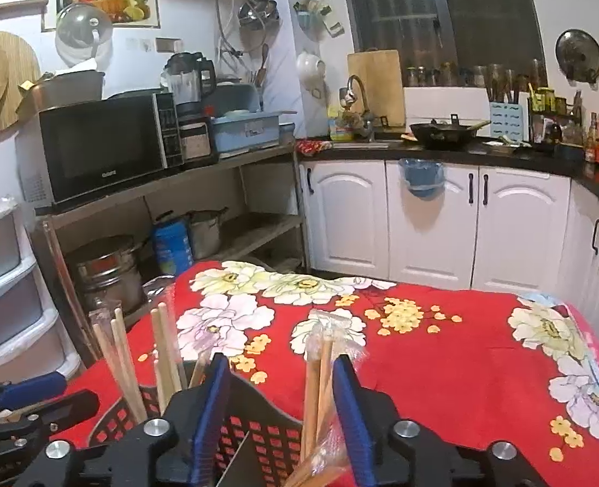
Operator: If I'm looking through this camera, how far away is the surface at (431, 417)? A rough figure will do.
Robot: 301 mm.
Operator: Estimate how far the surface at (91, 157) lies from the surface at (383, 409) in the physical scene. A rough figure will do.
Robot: 942 mm.
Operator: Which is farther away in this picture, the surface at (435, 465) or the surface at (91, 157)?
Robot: The surface at (91, 157).
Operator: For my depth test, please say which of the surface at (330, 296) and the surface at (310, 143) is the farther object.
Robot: The surface at (310, 143).
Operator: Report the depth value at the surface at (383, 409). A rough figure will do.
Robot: 82 mm.
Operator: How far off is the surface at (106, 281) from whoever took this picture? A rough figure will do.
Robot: 815 mm.
